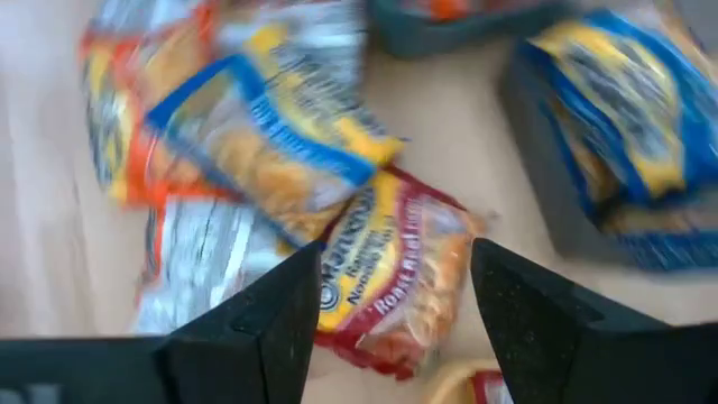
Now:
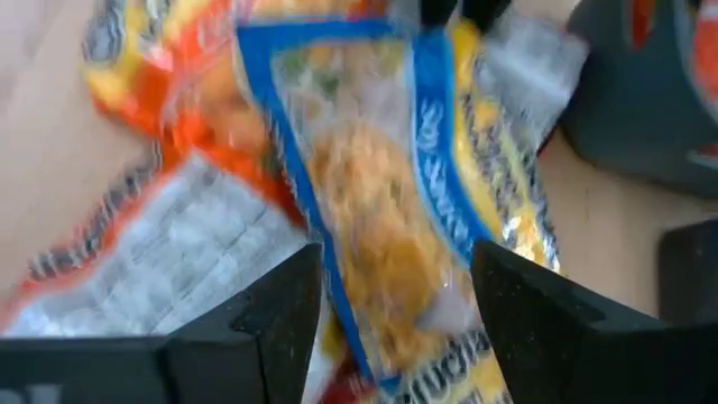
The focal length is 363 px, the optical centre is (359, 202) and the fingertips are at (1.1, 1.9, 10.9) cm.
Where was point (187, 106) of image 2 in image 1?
[154, 177]
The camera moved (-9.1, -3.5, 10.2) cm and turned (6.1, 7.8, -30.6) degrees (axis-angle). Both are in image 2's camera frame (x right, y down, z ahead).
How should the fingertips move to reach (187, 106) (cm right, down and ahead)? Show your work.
In image 1: (154, 177)
Lens distortion: small
Without the rotation = (154, 177) rotated by (-6.1, -7.8, 30.6) degrees = (125, 92)
Parallax in x = 125 - 187 = -62 px
Pixels from centre = 125 - 359 = -234 px
Depth = (focal length * move right - pixels from centre * move ahead) / parallax = (363 * (-9.1) - (-234) * 10.2) / (-62) = (-3303.3 - (-2386.8)) / (-62) = -916.5 / (-62) = 14.8 cm
Right of the camera = (x - centre x) * depth / focal length = (187 - 359) * 14.8 / 363 = -7.0 cm
Down from the camera = (y - centre y) * depth / focal length = (106 - 202) * 14.8 / 363 = -3.9 cm
From the fingertips = (right, down, depth) - fingertips = (-7.0, -3.9, 14.8) - (1.1, 1.9, 10.9) = (-8.1, -5.8, 3.9) cm
Between the fingers? no
